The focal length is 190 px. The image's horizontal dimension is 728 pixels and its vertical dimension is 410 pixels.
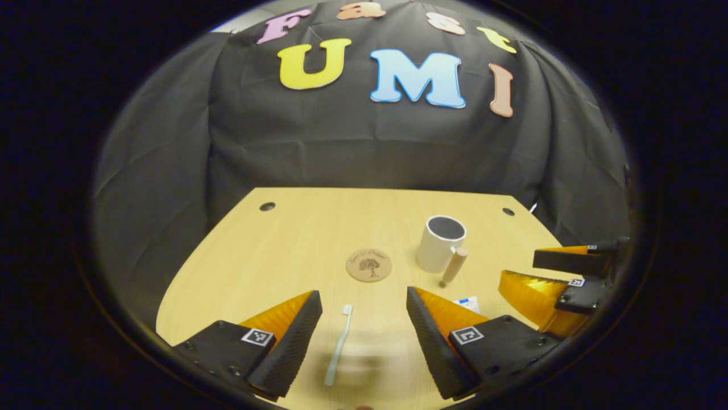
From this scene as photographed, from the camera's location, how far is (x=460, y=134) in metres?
0.66

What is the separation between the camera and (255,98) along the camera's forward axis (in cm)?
61.2

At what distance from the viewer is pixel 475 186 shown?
2.558 feet

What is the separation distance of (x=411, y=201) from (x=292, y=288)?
0.54m

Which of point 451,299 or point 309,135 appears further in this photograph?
point 309,135

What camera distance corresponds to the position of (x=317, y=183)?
830 mm

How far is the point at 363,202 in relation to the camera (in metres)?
0.67

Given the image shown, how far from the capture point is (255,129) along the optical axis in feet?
2.26

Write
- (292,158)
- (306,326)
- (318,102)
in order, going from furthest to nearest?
1. (292,158)
2. (318,102)
3. (306,326)

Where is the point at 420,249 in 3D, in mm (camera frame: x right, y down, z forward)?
(129, 106, 393)

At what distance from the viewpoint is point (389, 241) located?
47.9 cm

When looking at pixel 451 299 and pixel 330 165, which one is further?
pixel 330 165

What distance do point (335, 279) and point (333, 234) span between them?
0.557ft

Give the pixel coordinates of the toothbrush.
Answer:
(339, 345)

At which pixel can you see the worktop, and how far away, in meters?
[319, 228], 0.525 meters

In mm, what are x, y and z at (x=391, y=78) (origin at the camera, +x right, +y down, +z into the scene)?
(118, -626, 581)

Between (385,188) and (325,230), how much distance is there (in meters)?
0.42

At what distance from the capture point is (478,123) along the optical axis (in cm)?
62.2

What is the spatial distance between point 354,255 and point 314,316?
30.8 cm
